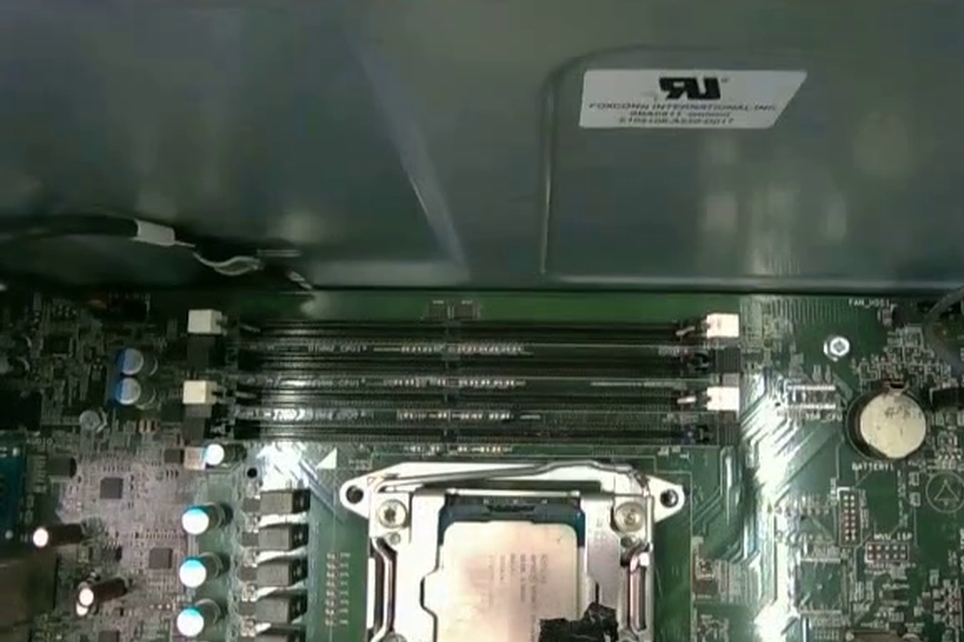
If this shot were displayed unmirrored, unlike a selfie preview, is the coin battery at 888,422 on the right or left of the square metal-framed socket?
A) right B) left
A

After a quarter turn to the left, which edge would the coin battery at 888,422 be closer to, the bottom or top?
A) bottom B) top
B

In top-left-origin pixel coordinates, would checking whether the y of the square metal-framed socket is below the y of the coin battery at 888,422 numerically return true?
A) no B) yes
A

